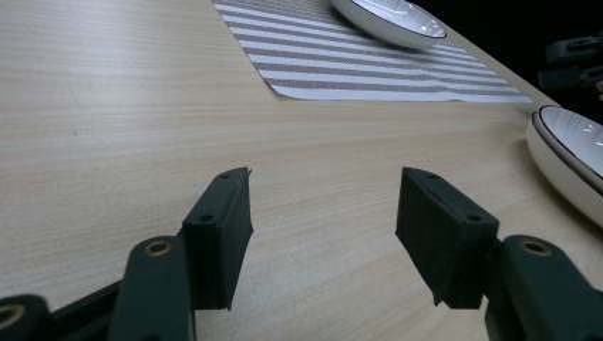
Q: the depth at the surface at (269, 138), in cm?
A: Roughly 18.5cm.
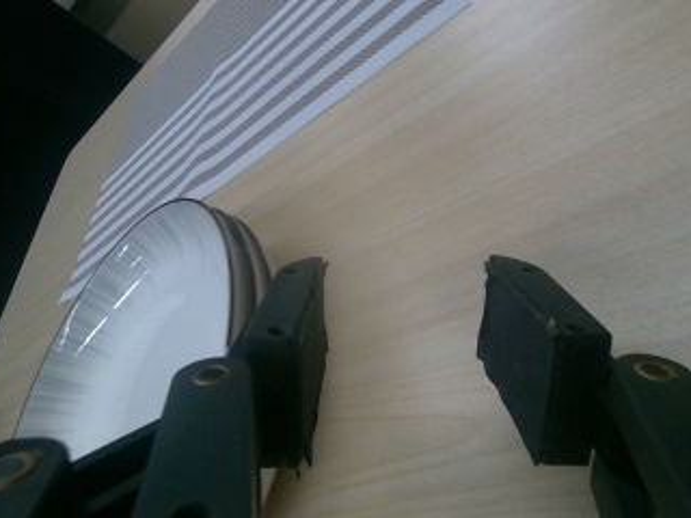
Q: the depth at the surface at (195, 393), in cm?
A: Roughly 6.4cm.
